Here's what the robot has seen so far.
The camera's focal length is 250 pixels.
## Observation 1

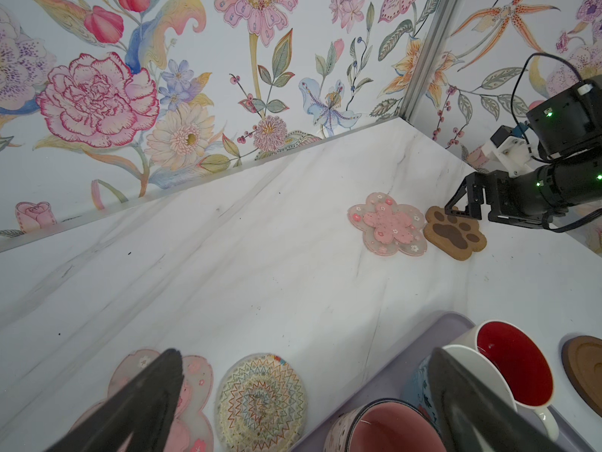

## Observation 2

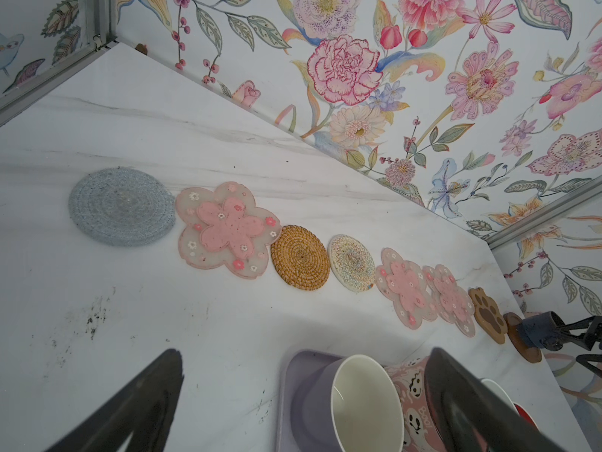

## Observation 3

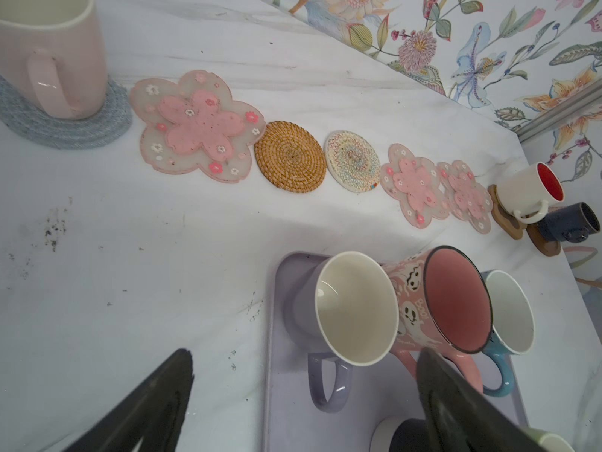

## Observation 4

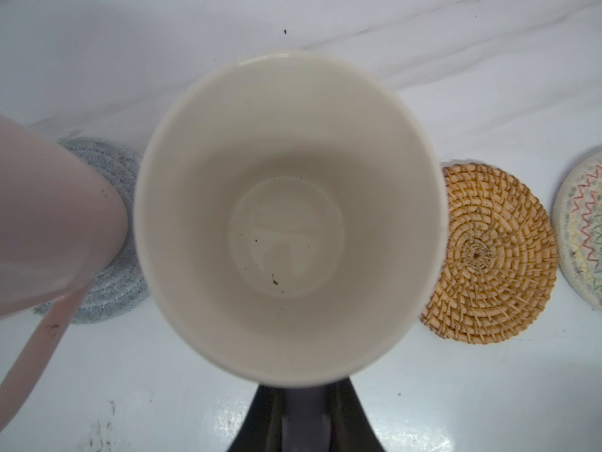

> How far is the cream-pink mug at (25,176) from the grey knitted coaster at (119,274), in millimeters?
85
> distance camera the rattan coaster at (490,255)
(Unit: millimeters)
162
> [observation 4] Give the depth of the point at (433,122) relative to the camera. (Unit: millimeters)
168
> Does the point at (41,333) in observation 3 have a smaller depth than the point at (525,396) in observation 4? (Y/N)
N
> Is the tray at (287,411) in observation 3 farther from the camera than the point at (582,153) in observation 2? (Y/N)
N
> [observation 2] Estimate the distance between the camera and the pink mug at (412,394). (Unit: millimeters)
252
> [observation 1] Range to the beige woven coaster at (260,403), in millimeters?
310
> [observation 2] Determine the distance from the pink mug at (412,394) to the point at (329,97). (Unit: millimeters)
539
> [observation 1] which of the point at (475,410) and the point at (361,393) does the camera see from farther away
point at (361,393)
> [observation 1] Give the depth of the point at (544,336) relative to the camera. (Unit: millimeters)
386
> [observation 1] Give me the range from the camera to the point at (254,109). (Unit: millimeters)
541
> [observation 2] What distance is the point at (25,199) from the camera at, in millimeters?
266
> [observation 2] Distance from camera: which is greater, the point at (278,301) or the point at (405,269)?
point at (405,269)
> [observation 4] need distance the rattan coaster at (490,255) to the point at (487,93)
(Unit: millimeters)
102
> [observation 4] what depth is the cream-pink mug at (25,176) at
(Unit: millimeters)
85
